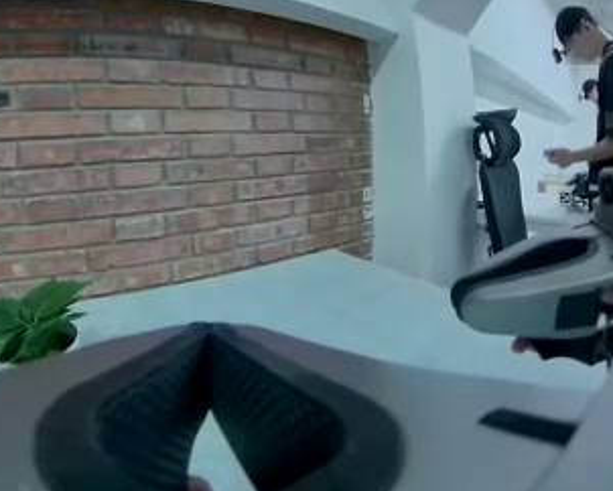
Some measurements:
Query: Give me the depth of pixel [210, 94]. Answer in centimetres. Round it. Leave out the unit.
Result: 63
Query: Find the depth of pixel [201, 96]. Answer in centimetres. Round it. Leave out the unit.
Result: 62
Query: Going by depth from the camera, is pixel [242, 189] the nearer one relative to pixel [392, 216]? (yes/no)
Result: yes
